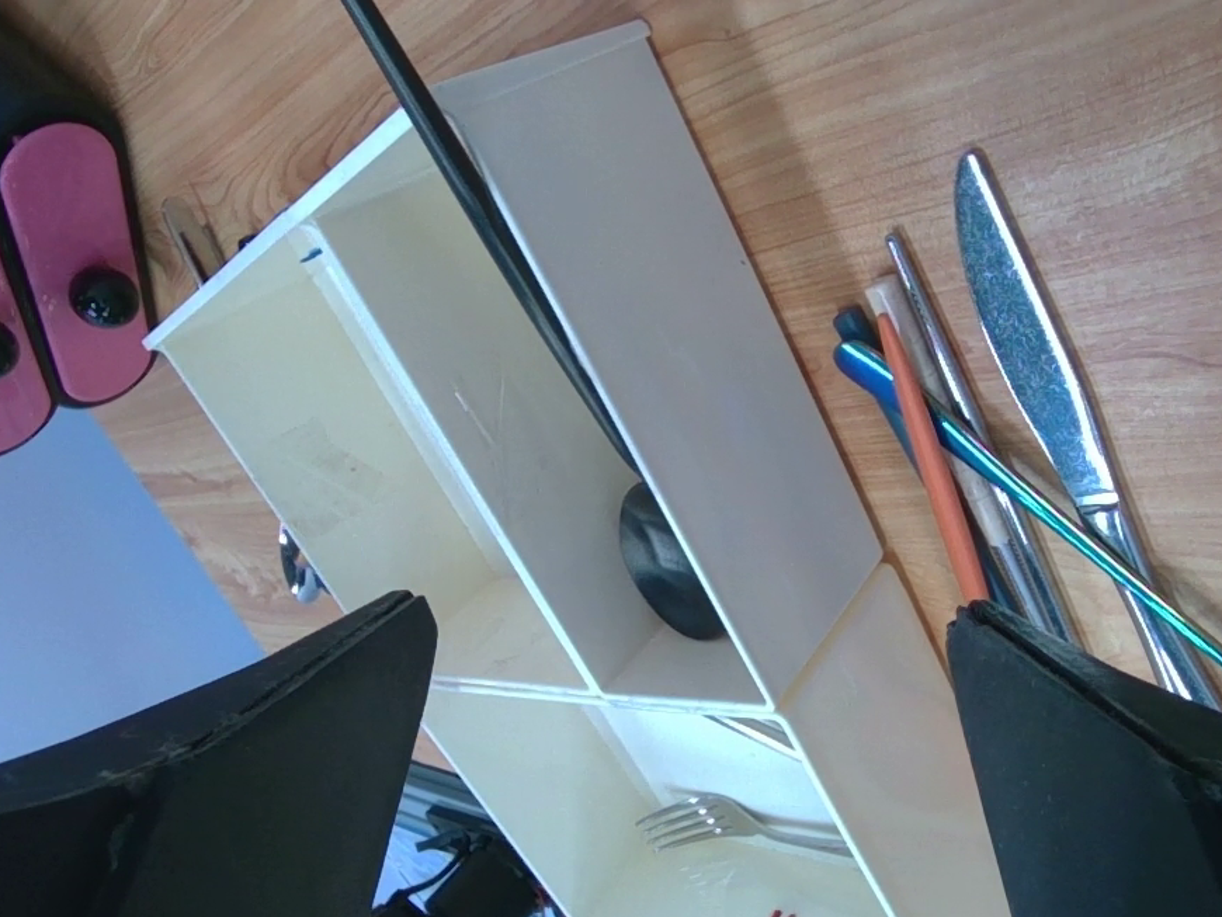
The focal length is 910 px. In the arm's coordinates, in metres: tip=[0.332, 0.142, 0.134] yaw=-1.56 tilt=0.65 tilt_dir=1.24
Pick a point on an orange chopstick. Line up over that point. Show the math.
Orange chopstick: at (934, 472)
Spot straight below the gripper: (967, 323)
Error right in the picture ≈ 0.003 m
Error up in the picture ≈ -0.036 m
Picture right, in the arm's axes = (cos(yaw), sin(yaw)) = (cos(-1.56), sin(-1.56)) = (0.011, -1.000)
Picture up, in the arm's axes = (-sin(yaw), cos(yaw)) = (1.000, 0.011)
Move = error right × picture right + error up × picture up = 0.003 × (0.011, -1.000) + (-0.036) × (1.000, 0.011) = (-0.036, -0.003) m
Goal = tip + move = (0.332, 0.142) + (-0.036, -0.003) = (0.296, 0.139) m
Length of the move = √((-0.036)² + (-0.003)²) = 0.036 m
Lined up to begin with (within 0.02 m)? 0.036 ≥ 0.02, so no
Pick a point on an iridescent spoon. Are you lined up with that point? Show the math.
Iridescent spoon: at (865, 363)
Spot straight below the gripper: (967, 323)
Error right in the picture ≈ -0.022 m
Error up in the picture ≈ -0.013 m
Picture right, in the arm's axes = (cos(yaw), sin(yaw)) = (cos(-1.56), sin(-1.56)) = (0.011, -1.000)
Picture up, in the arm's axes = (-sin(yaw), cos(yaw)) = (1.000, 0.011)
Move = error right × picture right + error up × picture up = -0.022 × (0.011, -1.000) + (-0.013) × (1.000, 0.011) = (-0.013, 0.022) m
Goal = tip + move = (0.332, 0.142) + (-0.013, 0.022) = (0.319, 0.164) m
Length of the move = √((-0.013)² + 0.022²) = 0.026 m
Lined up (within 0.02 m)? 0.026 ≥ 0.02, so no
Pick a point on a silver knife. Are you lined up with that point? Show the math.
Silver knife: at (1028, 346)
Spot straight below the gripper: (967, 323)
Error right in the picture ≈ 0.016 m
Error up in the picture ≈ 0.000 m
Picture right, in the arm's axes = (cos(yaw), sin(yaw)) = (cos(-1.56), sin(-1.56)) = (0.011, -1.000)
Picture up, in the arm's axes = (-sin(yaw), cos(yaw)) = (1.000, 0.011)
Move = error right × picture right + error up × picture up = 0.016 × (0.011, -1.000) + 0.000 × (1.000, 0.011) = (0.000, -0.016) m
Goal = tip + move = (0.332, 0.142) + (0.000, -0.016) = (0.332, 0.126) m
Length of the move = √(0.000² + (-0.016)²) = 0.016 m
Lined up (within 0.02 m)? 0.016 < 0.02, so yes
